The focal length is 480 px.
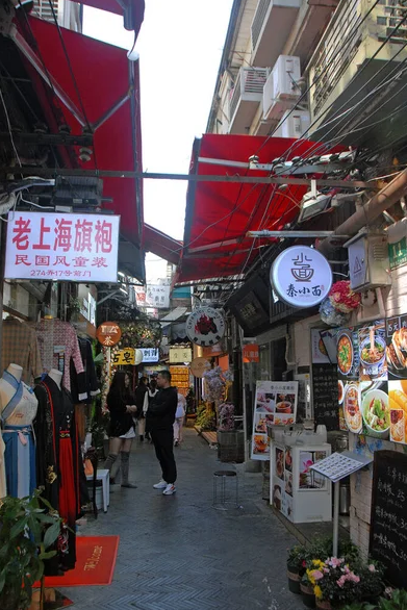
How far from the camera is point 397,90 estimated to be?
4.93 m

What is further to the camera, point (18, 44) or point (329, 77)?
point (329, 77)

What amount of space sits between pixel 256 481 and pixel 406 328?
22.0 feet

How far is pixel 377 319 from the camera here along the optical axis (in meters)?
5.25

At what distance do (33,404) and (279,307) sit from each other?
5.58 metres

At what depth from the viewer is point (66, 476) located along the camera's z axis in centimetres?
506

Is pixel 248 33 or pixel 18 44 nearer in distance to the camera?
pixel 18 44

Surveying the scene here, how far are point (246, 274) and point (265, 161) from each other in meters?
6.20

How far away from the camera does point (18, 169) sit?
513 cm

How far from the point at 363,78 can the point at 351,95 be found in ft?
0.74

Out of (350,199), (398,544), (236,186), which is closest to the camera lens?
(398,544)

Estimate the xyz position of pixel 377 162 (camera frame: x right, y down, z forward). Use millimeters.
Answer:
(2016, -1649, 5520)

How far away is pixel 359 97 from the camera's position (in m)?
5.28

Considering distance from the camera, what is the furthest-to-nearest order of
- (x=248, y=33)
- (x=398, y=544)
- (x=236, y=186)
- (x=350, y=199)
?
1. (x=248, y=33)
2. (x=236, y=186)
3. (x=350, y=199)
4. (x=398, y=544)

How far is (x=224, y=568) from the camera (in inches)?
215

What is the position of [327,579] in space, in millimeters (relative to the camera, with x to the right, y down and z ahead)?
(1086, 2405, 4181)

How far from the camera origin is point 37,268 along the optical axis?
505cm

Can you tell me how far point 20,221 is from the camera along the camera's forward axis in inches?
204

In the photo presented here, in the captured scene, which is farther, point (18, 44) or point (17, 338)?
point (17, 338)

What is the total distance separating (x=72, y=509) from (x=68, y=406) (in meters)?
1.08

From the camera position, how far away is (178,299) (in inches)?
1080

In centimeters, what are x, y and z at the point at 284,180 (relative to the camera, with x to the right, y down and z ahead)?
(91, -140, 534)

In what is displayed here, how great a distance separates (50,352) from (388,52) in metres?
5.41
